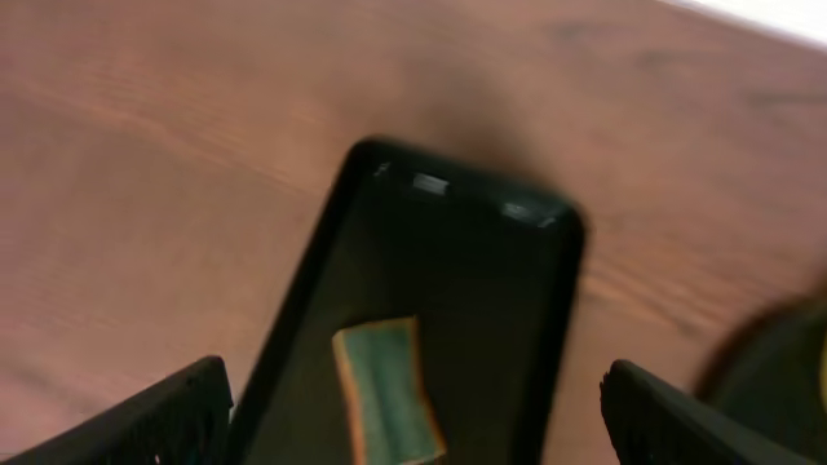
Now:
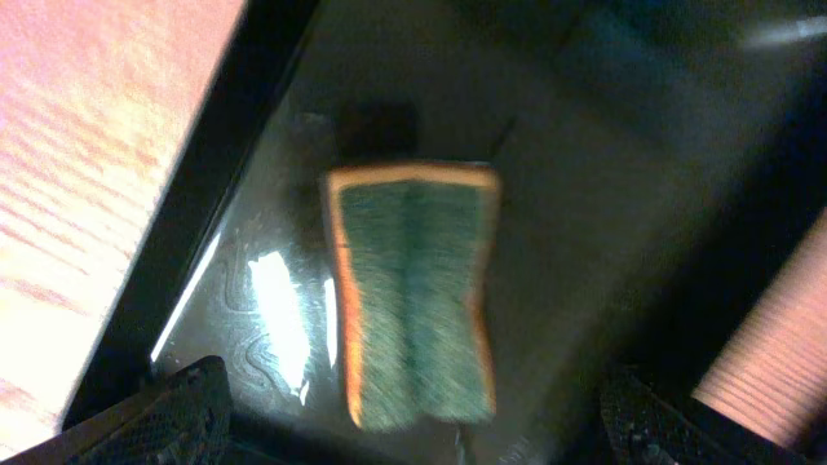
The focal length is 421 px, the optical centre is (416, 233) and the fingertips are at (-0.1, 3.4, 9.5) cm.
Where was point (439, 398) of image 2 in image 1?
[408, 444]
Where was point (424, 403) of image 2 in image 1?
[400, 449]
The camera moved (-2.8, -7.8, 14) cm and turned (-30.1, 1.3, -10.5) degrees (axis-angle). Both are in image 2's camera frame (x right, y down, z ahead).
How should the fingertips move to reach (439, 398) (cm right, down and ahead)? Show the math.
Same point in image 1: (408, 444)
Lens distortion: small
With the camera's turn undone = (408, 444) rotated by (30.1, -1.3, 10.5) degrees = (384, 203)
Shift in y = 203 − 398 = -195 px
Pixels from centre = 203 − 233 = -30 px
Depth = (focal length × move down − pixels from centre × move ahead) / shift = (421 × (-7.8) − (-30) × 14) / (-195) = (-3283.8 − (-420)) / (-195) = -2863.8 / (-195) = 14.7 cm
Right of the camera = (x − centre x) × depth / focal length = (439 − 416) × 14.7 / 421 = 0.8 cm
Down from the camera = (y − centre y) × depth / focal length = (398 − 233) × 14.7 / 421 = 5.8 cm
Offset = (right, down, depth) − fingertips = (0.8, 5.8, 14.7) − (-0.1, 3.4, 9.5) = (0.9, 2.4, 5.2) cm
Between the fingers? no
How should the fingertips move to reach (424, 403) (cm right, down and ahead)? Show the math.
Same point in image 1: (400, 449)
Lens distortion: small
With the camera's turn undone = (400, 449) rotated by (30.1, -1.3, 10.5) degrees = (377, 206)
Shift in y = 206 − 403 = -197 px
Pixels from centre = 206 − 233 = -27 px
Depth = (focal length × move down − pixels from centre × move ahead) / shift = (421 × (-7.8) − (-27) × 14) / (-197) = (-3283.8 − (-378)) / (-197) = -2905.8 / (-197) = 14.8 cm
Right of the camera = (x − centre x) × depth / focal length = (424 − 416) × 14.8 / 421 = 0.3 cm
Down from the camera = (y − centre y) × depth / focal length = (403 − 233) × 14.8 / 421 = 6.0 cm
Offset = (right, down, depth) − fingertips = (0.3, 6.0, 14.8) − (-0.1, 3.4, 9.5) = (0.4, 2.6, 5.3) cm
Between the fingers? no
